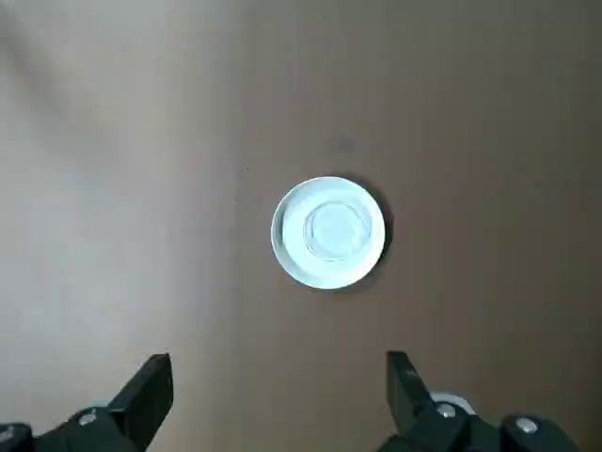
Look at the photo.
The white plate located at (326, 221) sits 607 mm from the camera.
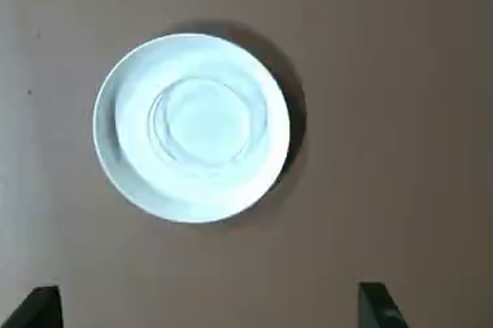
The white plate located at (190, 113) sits 483 mm from the camera.
